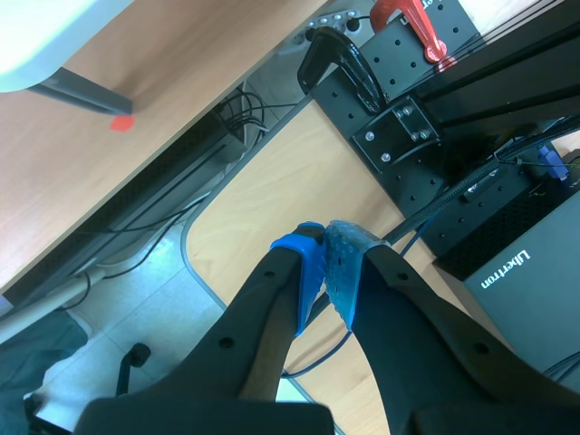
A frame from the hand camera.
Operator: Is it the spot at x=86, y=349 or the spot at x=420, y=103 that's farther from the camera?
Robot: spot at x=86, y=349
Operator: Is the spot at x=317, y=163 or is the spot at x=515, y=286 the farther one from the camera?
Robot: spot at x=317, y=163
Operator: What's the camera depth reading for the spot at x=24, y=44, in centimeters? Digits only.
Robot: 19.1
